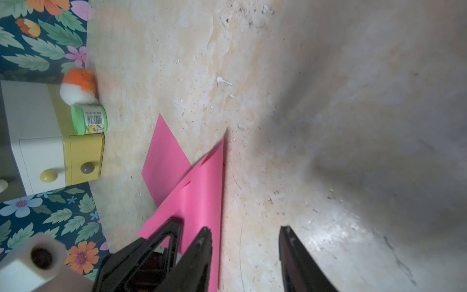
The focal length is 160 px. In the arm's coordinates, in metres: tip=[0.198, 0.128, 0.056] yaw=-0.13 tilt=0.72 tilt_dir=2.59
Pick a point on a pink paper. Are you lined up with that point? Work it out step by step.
Pink paper: pixel (167, 164)
Going straight down, the gripper lands at: (281, 198)
Offset right in the image ≈ -0.181 m
Offset up in the image ≈ -0.012 m (measured parallel to the ground, though from here the point appears above the landing spot)
Image right, in the arm's axes = (cos(yaw), sin(yaw)) = (cos(-0.13), sin(-0.13)) = (0.992, -0.130)
Image up, in the arm's axes = (-sin(yaw), cos(yaw)) = (0.130, 0.992)
Move = offset right × image right + offset up × image up = -0.181 × (0.992, -0.130) + (-0.012) × (0.130, 0.992) = (-0.181, 0.012) m
Goal = tip + move = (0.198, 0.128) + (-0.181, 0.012) = (0.017, 0.140) m
Length of the move = √((-0.181)² + 0.012²) = 0.181 m
Lined up (within 0.02 m)? 0.181 ≥ 0.02, so no
